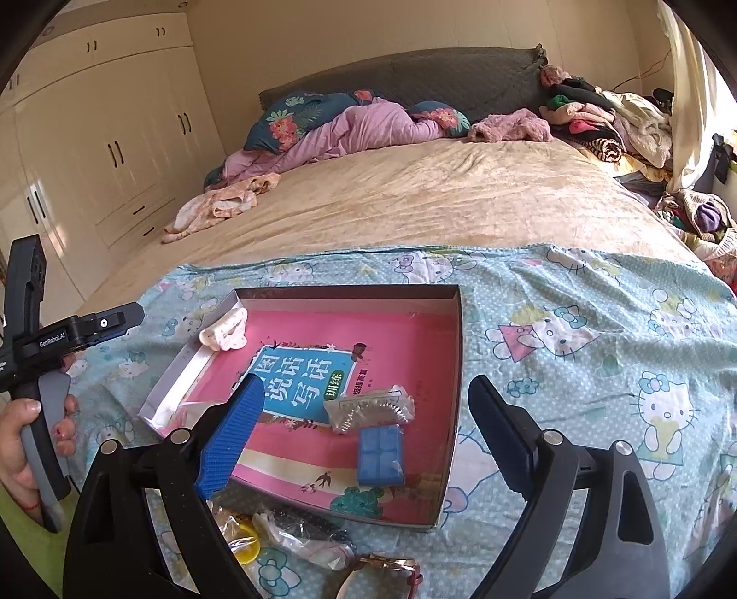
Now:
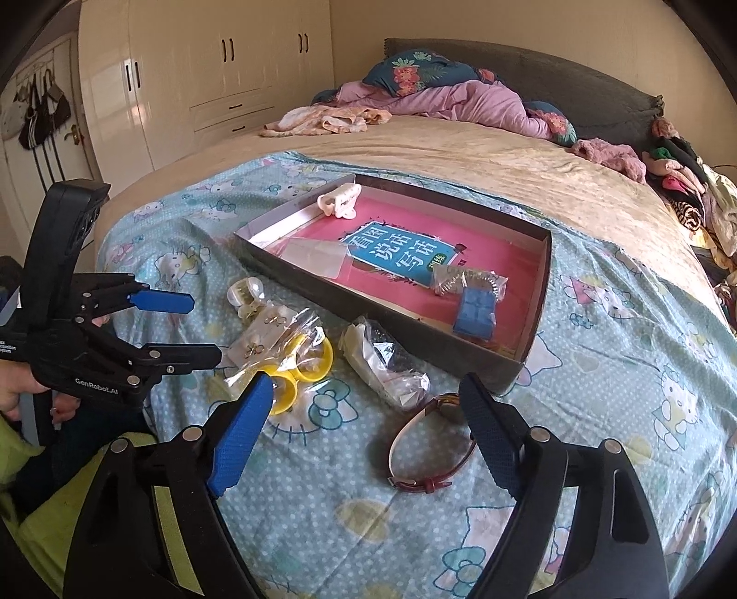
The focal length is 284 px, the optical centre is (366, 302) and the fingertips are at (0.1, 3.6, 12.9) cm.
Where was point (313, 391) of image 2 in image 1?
[257, 565]
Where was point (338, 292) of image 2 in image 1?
[233, 480]
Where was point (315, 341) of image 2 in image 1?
[234, 529]
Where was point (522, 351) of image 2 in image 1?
[445, 480]
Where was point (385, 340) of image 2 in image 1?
[291, 521]
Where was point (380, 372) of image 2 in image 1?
[299, 549]
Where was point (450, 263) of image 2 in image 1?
[348, 383]
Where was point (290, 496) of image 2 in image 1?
out of view
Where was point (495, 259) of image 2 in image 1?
[401, 347]
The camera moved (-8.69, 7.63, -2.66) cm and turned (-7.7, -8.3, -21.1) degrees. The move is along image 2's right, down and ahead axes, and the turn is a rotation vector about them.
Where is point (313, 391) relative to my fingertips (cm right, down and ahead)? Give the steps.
In image 1: (257, 565)
Lens distortion: too large to triangulate
Estimated depth ≈ 19.7 cm
Right of the camera ≈ -3.8 cm
Down from the camera ≈ 6.5 cm
From the fingertips = (right, down, depth) - fingertips = (-3.8, 6.5, 19.7) - (0.1, 3.6, 12.9) = (-3.9, 2.9, 6.8) cm
Between the fingers? no
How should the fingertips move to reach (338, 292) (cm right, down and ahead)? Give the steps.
In image 1: (233, 480)
Lens distortion: too large to triangulate
Estimated depth ≈ 21.8 cm
Right of the camera = (x - centre x) · depth / focal length = (338 - 366) · 21.8 / 284 = -2.1 cm
Down from the camera = (y - centre y) · depth / focal length = (292 - 302) · 21.8 / 284 = -0.8 cm
From the fingertips = (right, down, depth) - fingertips = (-2.1, -0.8, 21.8) - (0.1, 3.6, 12.9) = (-2.2, -4.4, 8.9) cm
Between the fingers? no
